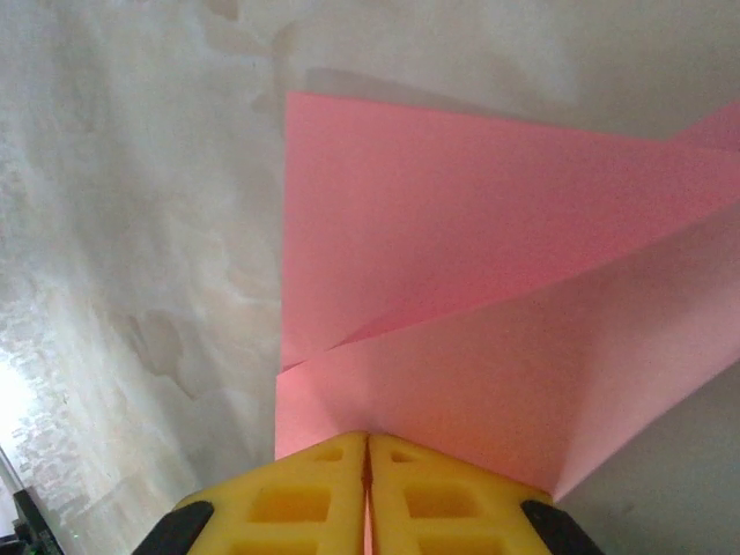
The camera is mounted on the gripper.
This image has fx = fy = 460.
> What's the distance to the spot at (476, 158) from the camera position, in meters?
0.064 meters
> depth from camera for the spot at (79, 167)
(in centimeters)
16.6 centimeters
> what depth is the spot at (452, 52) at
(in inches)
2.5 inches
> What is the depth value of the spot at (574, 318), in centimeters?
6.0 centimeters
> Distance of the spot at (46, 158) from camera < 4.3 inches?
no
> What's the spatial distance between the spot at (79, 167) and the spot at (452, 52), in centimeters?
15.7 centimeters
